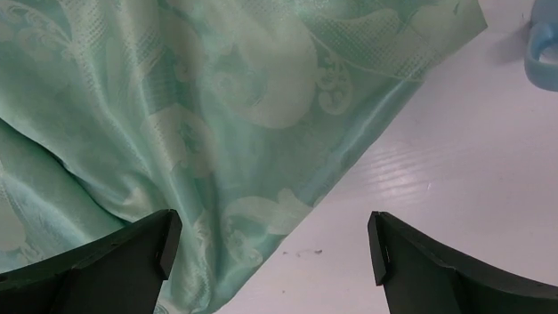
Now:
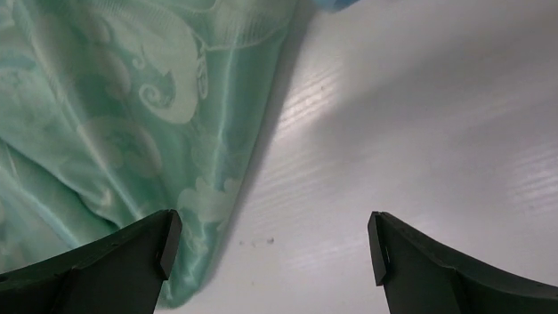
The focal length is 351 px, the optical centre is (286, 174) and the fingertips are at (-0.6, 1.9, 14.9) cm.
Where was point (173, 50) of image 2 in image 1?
[278, 47]
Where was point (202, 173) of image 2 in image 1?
[293, 185]
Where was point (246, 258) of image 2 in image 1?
[285, 267]
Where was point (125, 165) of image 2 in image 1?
[188, 165]
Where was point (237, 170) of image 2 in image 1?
[331, 188]
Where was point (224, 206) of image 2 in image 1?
[300, 219]
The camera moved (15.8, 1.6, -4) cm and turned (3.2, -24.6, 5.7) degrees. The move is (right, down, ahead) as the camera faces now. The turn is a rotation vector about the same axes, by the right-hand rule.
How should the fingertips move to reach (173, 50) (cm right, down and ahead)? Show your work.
Match in image 1: (278, 47)
Lens distortion: small
Corrected for the turn = (278, 47) rotated by (-3.2, 24.6, -5.7) degrees = (422, 54)
Parallax in x = 422 - 173 = 249 px
Pixels from centre = 422 - 286 = 136 px
Depth = (focal length * move right - pixels from centre * move ahead) / parallax = (351 * 15.8 - 136 * (-4)) / 249 = (5545.8 - (-544)) / 249 = 6089.8 / 249 = 24.5 cm
Right of the camera = (x - centre x) * depth / focal length = (173 - 286) * 24.5 / 351 = -7.9 cm
Down from the camera = (y - centre y) * depth / focal length = (50 - 174) * 24.5 / 351 = -8.7 cm
Offset = (right, down, depth) - fingertips = (-7.9, -8.7, 24.5) - (-0.6, 1.9, 14.9) = (-7.3, -10.6, 9.6) cm
Between the fingers? no
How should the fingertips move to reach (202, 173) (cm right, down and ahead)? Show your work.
Match in image 1: (293, 185)
Lens distortion: small
Corrected for the turn = (293, 185) rotated by (-3.2, 24.6, -5.7) degrees = (458, 198)
Parallax in x = 458 - 202 = 256 px
Pixels from centre = 458 - 286 = 172 px
Depth = (focal length * move right - pixels from centre * move ahead) / parallax = (351 * 15.8 - 172 * (-4)) / 256 = (5545.8 - (-688)) / 256 = 6233.8 / 256 = 24.4 cm
Right of the camera = (x - centre x) * depth / focal length = (202 - 286) * 24.4 / 351 = -5.8 cm
Down from the camera = (y - centre y) * depth / focal length = (173 - 174) * 24.4 / 351 = -0.1 cm
Offset = (right, down, depth) - fingertips = (-5.8, -0.1, 24.4) - (-0.6, 1.9, 14.9) = (-5.2, -2.0, 9.5) cm
Between the fingers? no
